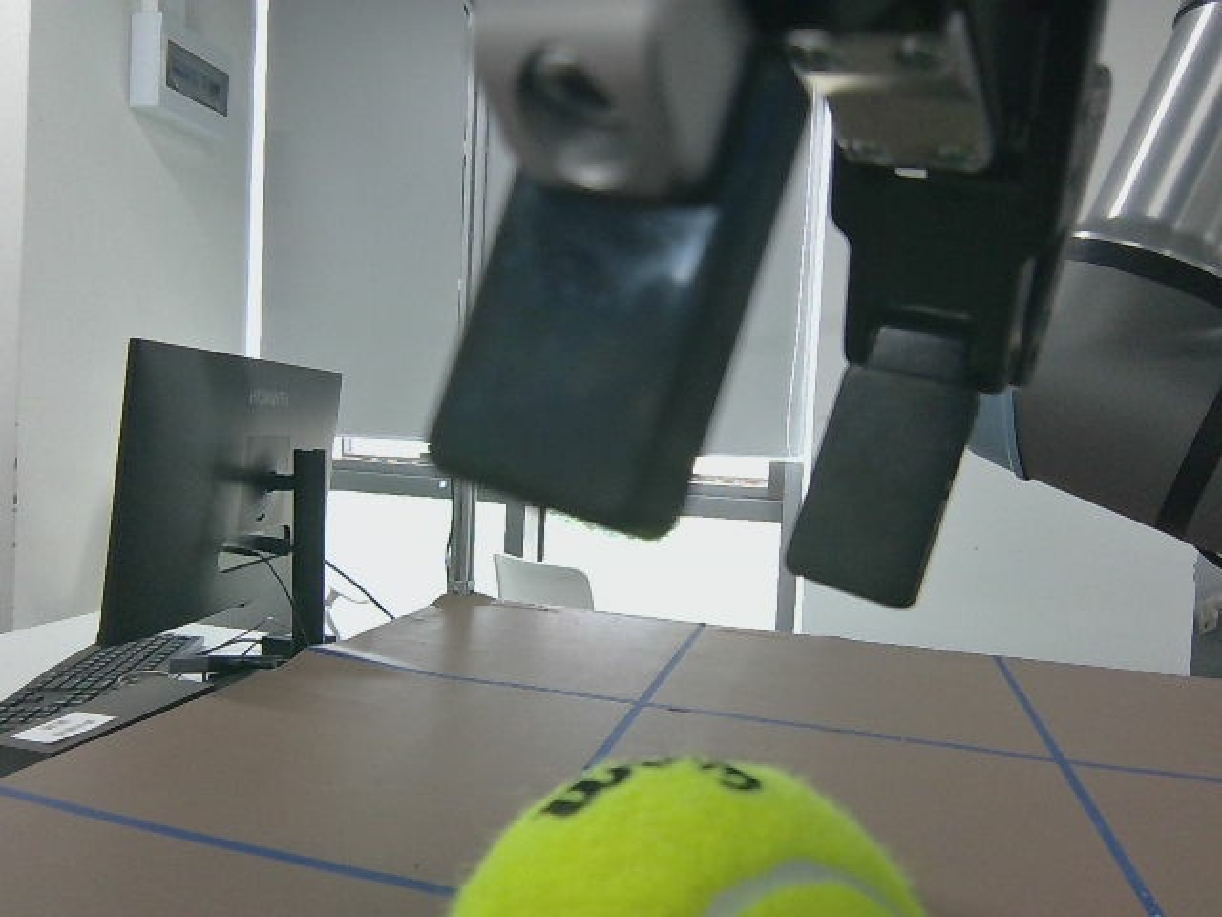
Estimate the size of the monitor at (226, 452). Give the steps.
Actual size ≈ 31.8 cm
Edge pixels: (209, 619), (236, 355)
Size in the image = √((236 - 209)² + (619 - 355)²) = 265 px
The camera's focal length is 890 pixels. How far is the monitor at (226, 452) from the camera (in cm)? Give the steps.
Distance from the camera = focal length × actual size / size in the image = 890 × 31.8 / 265 = 106.8 cm
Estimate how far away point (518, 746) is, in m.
0.778
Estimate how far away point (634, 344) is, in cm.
8.7
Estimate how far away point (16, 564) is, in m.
2.064
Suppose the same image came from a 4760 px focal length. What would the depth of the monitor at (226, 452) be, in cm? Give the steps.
Distance from the camera = focal length × actual size / size in the image = 4760 × 31.8 / 265 = 571.2 cm
